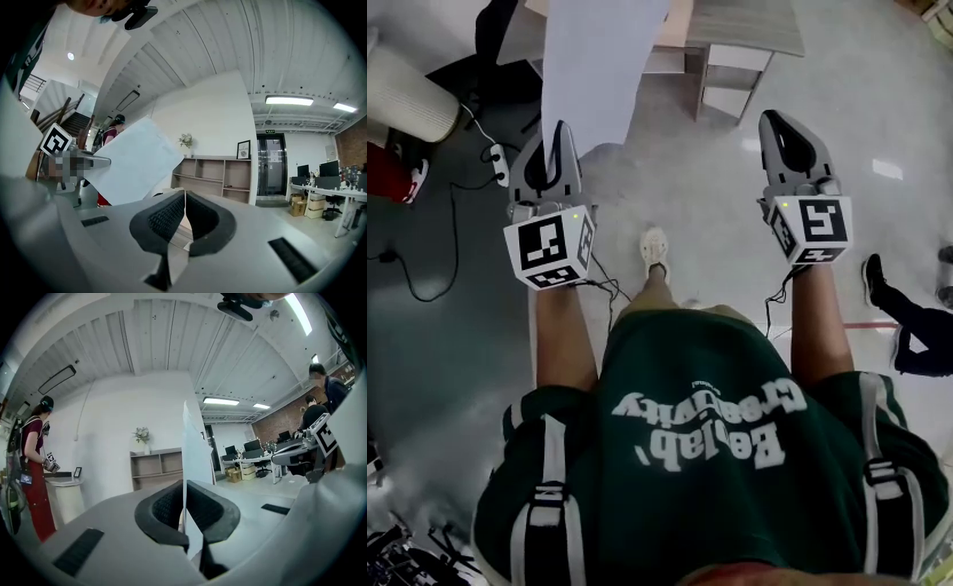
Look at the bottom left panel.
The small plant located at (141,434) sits 87 centimeters from the camera.
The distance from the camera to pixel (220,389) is 246 centimeters.
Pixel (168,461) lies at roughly 102 centimeters from the camera.
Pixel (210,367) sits 162 centimeters from the camera.
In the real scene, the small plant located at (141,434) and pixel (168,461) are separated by 44 centimeters, point to point.
